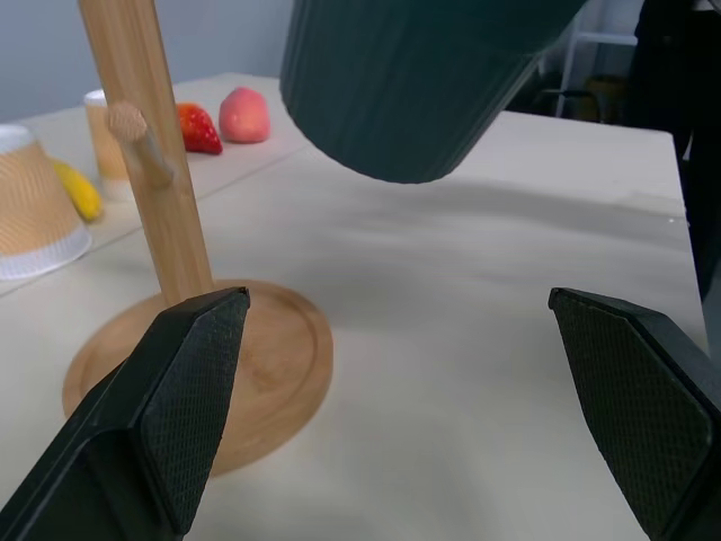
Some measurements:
What distance separates the post at pixel (142,147) from point (602,329)? Measure in m. 0.154
Is point (290,337) set back farther from the camera than the post at pixel (142,147)? (Y/N) Y
What is the depth separation between point (170,285) and point (284,352), the farther of the two? Measure in m. 0.039
If you measured straight from point (97,205) to point (148,149) with a ruler, what would you get? Measure in m. 0.255
How much farther from the camera is point (97,205) than point (148,149)? Measure in m. 0.210
Work out how far point (615,441) is from the camera's viewpoint. Measure in m. 0.078
More than 0.043 metres between the camera and point (602,329)? (Y/N) Y
